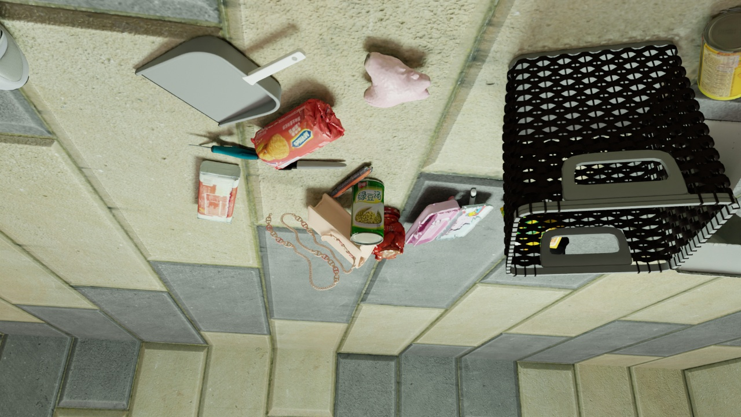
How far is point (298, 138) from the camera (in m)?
0.819
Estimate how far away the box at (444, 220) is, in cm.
117.4
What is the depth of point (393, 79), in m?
0.723
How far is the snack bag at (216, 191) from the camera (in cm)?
110.7
